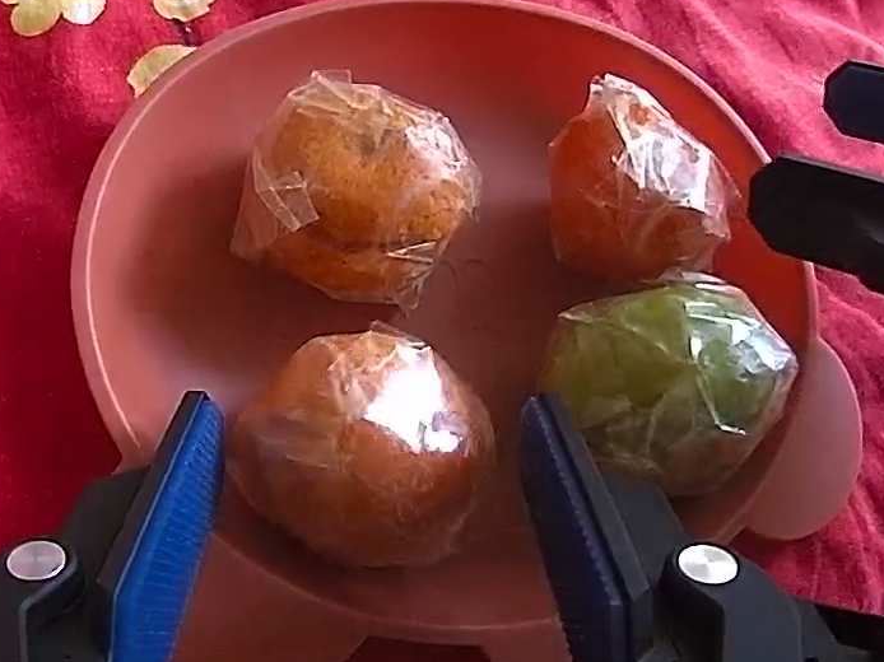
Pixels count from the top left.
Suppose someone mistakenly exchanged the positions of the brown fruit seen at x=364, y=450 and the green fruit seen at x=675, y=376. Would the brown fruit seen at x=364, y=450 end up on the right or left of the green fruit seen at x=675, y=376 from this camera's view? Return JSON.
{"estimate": "right"}
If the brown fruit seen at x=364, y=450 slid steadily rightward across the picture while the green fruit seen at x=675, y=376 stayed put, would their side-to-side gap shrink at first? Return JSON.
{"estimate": "yes"}
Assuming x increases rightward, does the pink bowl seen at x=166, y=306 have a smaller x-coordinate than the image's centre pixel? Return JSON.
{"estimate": "yes"}
